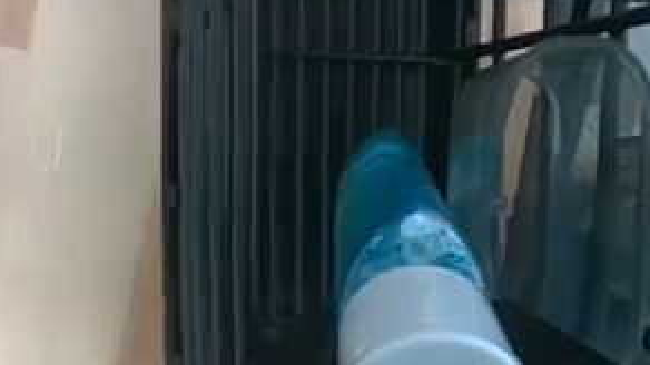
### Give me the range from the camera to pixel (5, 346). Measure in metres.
0.176 metres

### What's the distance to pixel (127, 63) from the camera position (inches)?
7.1 inches

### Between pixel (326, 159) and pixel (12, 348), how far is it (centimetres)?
9.1 centimetres

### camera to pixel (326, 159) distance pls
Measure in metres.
0.191 metres

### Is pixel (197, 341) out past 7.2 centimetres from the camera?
yes

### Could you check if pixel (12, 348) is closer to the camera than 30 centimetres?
yes

